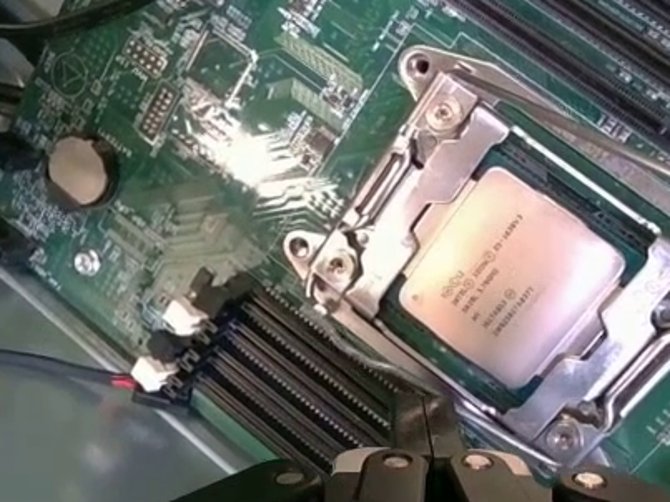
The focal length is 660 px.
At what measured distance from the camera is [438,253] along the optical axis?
156mm

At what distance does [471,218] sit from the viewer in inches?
5.98

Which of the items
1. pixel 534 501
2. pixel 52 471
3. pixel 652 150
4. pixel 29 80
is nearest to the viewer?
pixel 534 501

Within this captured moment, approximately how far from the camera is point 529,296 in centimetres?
15.0

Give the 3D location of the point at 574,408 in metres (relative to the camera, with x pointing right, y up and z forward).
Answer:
(0.057, -0.037, 0.153)

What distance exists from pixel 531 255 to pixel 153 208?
0.106 m

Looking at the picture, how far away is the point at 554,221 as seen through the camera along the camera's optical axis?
0.145 m

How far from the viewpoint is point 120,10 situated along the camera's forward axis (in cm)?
15.5

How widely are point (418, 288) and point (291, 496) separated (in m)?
0.071

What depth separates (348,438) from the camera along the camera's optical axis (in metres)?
0.181

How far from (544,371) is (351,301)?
0.165 feet

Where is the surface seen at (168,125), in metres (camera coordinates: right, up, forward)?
(-0.046, 0.035, 0.183)

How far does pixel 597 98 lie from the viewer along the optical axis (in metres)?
0.142

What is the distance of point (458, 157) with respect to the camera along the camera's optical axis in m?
0.150

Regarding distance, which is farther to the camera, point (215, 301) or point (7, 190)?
point (7, 190)

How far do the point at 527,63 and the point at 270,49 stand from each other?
0.065m

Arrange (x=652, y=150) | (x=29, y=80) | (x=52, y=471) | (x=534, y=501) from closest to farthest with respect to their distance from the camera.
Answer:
(x=534, y=501) → (x=652, y=150) → (x=52, y=471) → (x=29, y=80)

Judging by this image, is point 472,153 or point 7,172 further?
point 7,172

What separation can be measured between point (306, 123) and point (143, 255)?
0.064 meters

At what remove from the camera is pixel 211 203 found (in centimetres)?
18.3

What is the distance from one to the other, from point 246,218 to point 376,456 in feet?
0.279

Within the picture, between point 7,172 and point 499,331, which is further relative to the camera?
point 7,172

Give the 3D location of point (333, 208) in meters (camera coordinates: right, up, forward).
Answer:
(0.000, 0.011, 0.171)
